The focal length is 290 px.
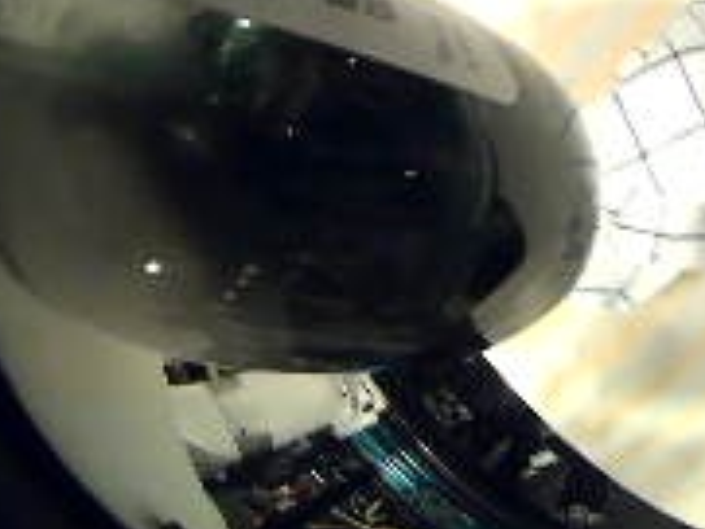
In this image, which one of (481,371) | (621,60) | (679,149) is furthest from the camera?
(481,371)

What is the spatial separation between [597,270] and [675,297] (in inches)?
3.28

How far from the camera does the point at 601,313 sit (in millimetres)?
226

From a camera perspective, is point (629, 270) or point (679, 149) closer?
point (679, 149)

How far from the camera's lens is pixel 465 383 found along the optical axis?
372 millimetres

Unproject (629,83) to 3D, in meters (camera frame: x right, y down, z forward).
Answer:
(0.201, -0.117, 0.122)

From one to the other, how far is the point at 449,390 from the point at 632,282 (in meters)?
0.25

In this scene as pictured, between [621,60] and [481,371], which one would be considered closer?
[621,60]

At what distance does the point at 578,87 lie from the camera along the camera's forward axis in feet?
0.61

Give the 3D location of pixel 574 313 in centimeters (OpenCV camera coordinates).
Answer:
(20.0, 6.7, 24.6)

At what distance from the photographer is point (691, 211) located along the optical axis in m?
0.13

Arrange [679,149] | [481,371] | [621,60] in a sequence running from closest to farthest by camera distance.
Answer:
1. [679,149]
2. [621,60]
3. [481,371]

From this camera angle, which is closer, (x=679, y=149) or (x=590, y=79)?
(x=679, y=149)

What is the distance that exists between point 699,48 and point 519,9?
0.21 meters

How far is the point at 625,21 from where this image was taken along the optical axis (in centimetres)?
12.6

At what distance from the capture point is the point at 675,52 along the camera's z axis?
8.4cm

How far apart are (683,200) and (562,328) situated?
171 mm

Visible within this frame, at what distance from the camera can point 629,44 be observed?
133 mm

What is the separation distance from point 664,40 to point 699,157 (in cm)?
10.3

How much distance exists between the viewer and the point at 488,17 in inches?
9.28

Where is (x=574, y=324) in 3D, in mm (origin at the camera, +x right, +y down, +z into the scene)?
(200, 79, 248)

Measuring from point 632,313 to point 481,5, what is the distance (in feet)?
1.31

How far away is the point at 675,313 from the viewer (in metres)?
0.17
